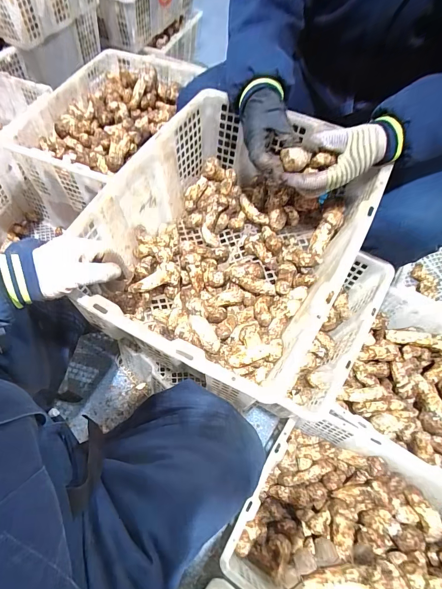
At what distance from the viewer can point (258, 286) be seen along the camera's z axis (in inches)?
21.70

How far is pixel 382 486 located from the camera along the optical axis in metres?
0.62

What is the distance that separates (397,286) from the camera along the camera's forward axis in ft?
2.74

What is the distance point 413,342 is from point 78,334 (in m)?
0.74

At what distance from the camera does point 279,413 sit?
0.61 meters

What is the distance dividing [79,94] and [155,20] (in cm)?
52.0

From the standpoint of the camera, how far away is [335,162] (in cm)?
53.7

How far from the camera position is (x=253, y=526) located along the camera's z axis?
58.3 centimetres

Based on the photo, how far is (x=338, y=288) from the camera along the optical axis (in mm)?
427

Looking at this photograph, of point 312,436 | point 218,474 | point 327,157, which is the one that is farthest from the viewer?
point 312,436

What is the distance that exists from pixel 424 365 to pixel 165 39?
1.44 meters

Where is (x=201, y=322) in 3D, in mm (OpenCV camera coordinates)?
(-34, 49, 474)

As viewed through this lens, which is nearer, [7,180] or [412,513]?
[412,513]

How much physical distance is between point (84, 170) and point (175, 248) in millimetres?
281

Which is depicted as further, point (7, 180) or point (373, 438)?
point (7, 180)

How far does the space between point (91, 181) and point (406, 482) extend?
906 mm

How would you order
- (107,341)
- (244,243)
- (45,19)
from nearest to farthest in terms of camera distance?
(244,243) → (107,341) → (45,19)

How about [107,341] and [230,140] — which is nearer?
[230,140]

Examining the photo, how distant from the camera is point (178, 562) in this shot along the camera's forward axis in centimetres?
30.4

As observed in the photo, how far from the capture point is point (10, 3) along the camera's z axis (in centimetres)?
82.7

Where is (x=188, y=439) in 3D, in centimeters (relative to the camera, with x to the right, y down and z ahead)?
(-4.4, 18.6, 37.8)

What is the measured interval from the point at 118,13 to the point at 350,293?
114.4cm

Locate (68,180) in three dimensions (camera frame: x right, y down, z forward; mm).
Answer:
(-363, -253, 746)
